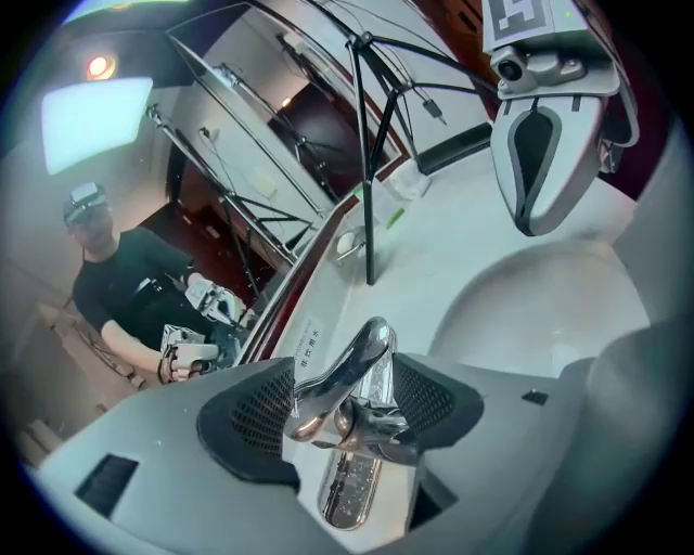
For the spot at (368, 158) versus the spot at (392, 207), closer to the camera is the spot at (368, 158).
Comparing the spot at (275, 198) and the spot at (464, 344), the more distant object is the spot at (275, 198).
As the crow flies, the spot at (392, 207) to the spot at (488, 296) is 14.9 inches.
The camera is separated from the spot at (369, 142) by 9.1 inches.
